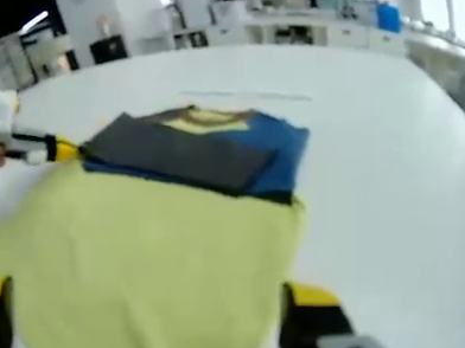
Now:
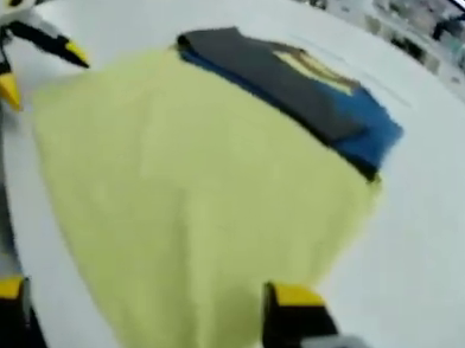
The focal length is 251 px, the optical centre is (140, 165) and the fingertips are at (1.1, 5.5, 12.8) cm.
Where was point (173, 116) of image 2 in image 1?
[93, 235]
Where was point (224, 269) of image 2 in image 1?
[180, 347]
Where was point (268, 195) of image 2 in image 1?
[196, 272]
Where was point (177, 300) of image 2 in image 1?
out of view
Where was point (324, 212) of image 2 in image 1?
[253, 259]
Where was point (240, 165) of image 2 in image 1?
[163, 257]
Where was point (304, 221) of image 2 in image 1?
[236, 278]
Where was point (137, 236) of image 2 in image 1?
out of view
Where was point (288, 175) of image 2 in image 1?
[209, 245]
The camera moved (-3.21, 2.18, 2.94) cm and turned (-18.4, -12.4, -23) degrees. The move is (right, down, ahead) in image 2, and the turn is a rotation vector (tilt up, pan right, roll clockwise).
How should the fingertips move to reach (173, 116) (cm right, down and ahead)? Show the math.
In image 1: (93, 235)
Lens distortion: too large to triangulate
Depth by eye ≈ 23.3 cm
Right of the camera = (x − centre x) × depth / focal length = (173 − 140) × 23.3 / 251 = 3.1 cm
Down from the camera = (y − centre y) × depth / focal length = (116 − 165) × 23.3 / 251 = -4.5 cm
From the fingertips = (right, down, depth) − fingertips = (3.1, -4.5, 23.3) − (1.1, 5.5, 12.8) = (2.0, -10.0, 10.5) cm
Between the fingers? no
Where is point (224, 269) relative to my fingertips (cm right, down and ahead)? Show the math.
In image 1: (180, 347)
Lens distortion: too large to triangulate
Depth by eye ≈ 13.4 cm
Right of the camera ≈ 5.0 cm
Down from the camera ≈ 6.2 cm
From the fingertips = (right, down, depth) − fingertips = (5.0, 6.2, 13.4) − (1.1, 5.5, 12.8) = (3.9, 0.7, 0.6) cm
Between the fingers? maybe
